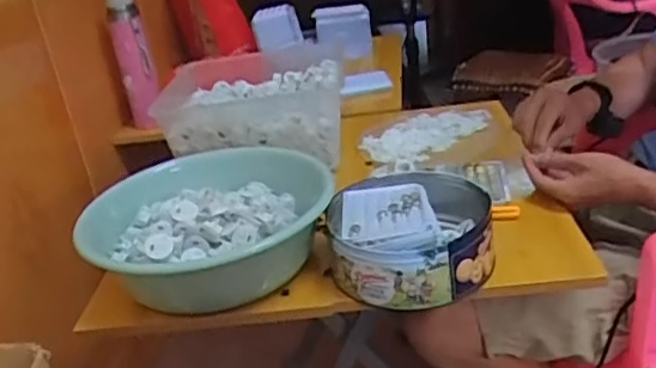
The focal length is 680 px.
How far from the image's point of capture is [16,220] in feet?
3.323

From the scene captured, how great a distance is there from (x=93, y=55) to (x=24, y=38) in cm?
17.4

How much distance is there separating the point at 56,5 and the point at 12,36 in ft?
0.407

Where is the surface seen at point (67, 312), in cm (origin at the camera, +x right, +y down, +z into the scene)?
(-43.6, 21.6, 113.2)

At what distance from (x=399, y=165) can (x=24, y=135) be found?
2.008 ft

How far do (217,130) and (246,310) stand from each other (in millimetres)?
303

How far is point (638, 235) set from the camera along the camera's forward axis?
860 millimetres

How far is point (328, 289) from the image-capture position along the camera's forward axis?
75.7 cm

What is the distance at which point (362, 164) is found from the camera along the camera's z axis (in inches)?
39.79

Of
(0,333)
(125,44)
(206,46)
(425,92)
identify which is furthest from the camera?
(425,92)

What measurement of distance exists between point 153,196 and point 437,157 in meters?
0.426

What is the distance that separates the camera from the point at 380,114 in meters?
1.120

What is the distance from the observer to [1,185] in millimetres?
992

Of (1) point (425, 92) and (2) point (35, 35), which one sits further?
(1) point (425, 92)

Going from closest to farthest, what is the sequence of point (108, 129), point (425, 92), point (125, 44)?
1. point (125, 44)
2. point (108, 129)
3. point (425, 92)

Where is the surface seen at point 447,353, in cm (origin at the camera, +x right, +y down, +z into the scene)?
(14.6, 20.8, 82.8)

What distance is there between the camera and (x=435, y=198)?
0.861 metres

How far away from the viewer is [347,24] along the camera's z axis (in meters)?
1.197

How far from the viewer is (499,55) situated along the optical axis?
51.53 inches

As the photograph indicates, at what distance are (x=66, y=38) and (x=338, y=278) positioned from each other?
735 millimetres

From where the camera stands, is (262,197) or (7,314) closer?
(262,197)

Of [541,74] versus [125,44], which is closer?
[125,44]

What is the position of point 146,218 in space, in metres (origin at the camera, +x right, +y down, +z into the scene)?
(-0.224, 0.042, 0.835)
